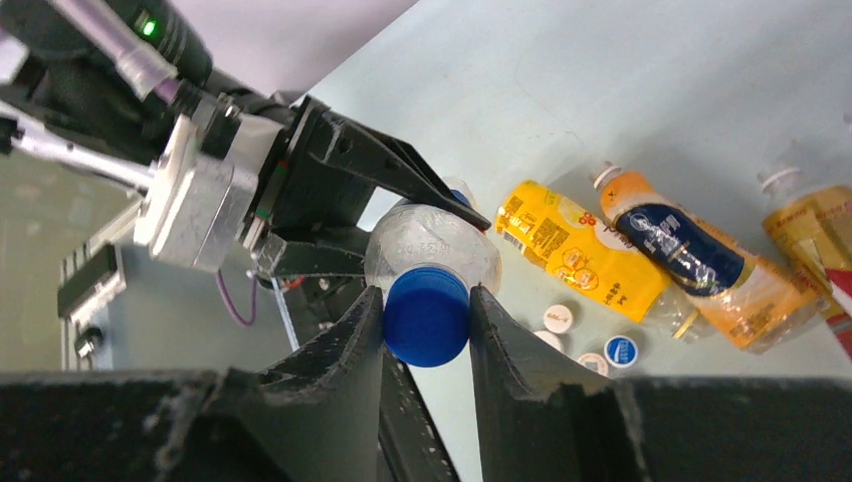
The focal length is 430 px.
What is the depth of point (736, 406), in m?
0.032
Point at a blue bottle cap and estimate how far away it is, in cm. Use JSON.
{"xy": [427, 306], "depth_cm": 13.6}
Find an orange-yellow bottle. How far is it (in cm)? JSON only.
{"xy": [753, 300], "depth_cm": 33.8}
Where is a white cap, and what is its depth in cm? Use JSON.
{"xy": [558, 315], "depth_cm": 43.8}
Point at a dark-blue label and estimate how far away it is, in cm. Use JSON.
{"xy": [702, 263], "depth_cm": 36.1}
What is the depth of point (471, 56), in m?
0.607
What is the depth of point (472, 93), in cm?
58.6
